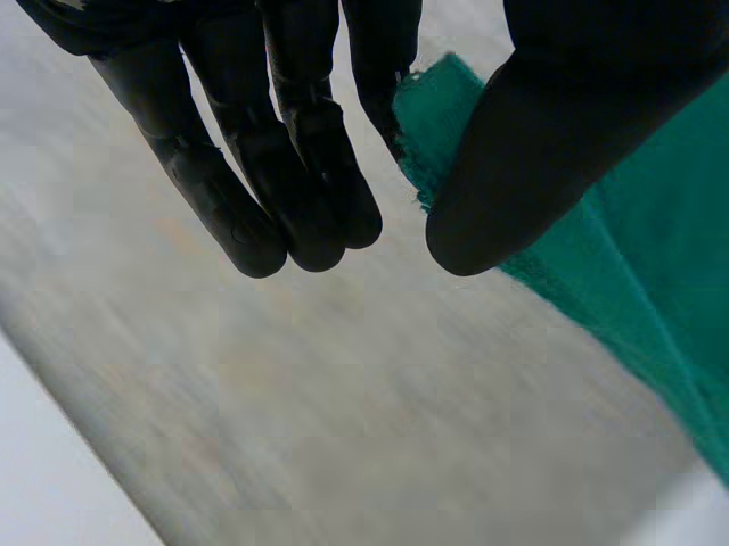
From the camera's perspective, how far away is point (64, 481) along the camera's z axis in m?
0.520

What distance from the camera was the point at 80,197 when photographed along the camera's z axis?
0.578 m

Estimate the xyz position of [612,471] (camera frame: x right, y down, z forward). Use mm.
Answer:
(272, 215, 489)

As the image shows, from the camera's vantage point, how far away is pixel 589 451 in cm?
49.4

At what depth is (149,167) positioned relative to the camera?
578 mm

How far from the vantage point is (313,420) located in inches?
20.64

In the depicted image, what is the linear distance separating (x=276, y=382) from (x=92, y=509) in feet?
0.842

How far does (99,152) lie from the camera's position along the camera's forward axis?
23.00 inches

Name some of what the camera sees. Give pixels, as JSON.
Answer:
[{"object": "green towel", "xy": [638, 261]}]

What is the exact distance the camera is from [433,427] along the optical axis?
51.3cm

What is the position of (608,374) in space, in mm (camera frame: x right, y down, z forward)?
(276, 112, 505)

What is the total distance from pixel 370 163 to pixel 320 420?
1.051 feet

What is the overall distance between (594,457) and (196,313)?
0.491 metres

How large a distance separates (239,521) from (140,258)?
0.341m

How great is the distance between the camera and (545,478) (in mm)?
494
